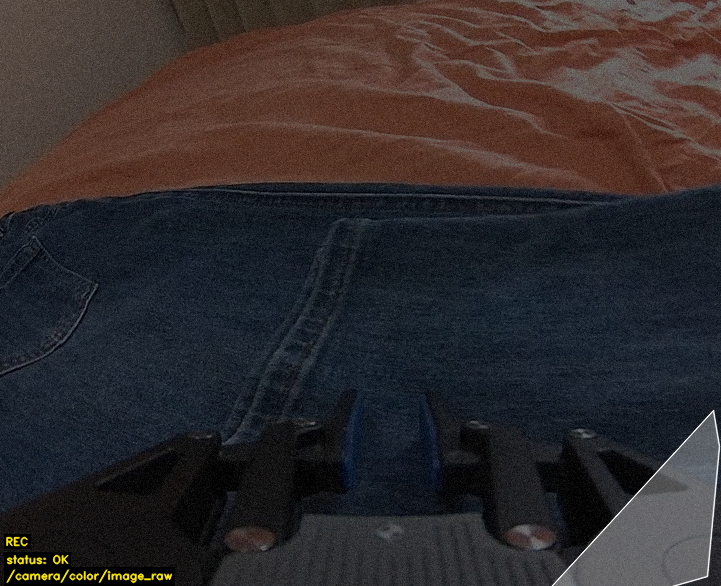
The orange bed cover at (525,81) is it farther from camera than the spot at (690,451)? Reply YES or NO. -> YES
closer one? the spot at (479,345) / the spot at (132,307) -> The spot at (479,345)
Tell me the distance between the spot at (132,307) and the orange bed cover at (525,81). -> 342 millimeters
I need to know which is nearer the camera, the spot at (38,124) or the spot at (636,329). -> The spot at (636,329)
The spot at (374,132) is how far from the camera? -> 329 millimeters
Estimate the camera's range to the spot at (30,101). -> 1141 millimeters
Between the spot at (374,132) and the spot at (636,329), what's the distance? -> 233 millimeters
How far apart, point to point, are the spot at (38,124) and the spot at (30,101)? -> 84 millimeters
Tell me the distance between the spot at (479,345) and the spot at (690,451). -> 89 millimeters
